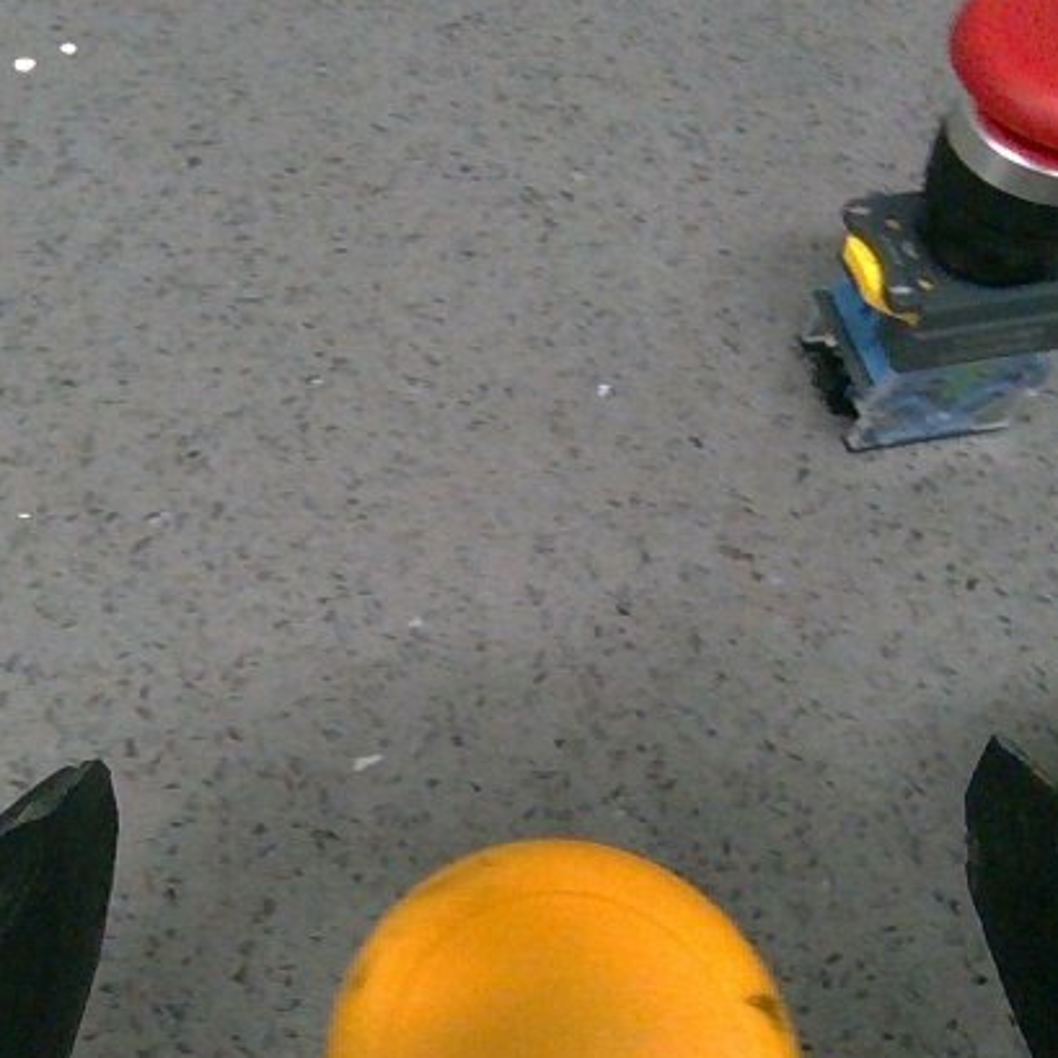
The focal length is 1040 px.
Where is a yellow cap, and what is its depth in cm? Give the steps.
Location: (552, 1012)
Edges: (337, 1007), (782, 1007)
Apparent size = 782 - 337 = 445 px
True size ≈ 3.6 cm
Depth = focal length · true size / apparent size = 1040 · 3.6 / 445 = 8.4 cm
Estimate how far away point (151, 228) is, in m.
0.23
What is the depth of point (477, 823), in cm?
16.3
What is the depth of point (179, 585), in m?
0.18
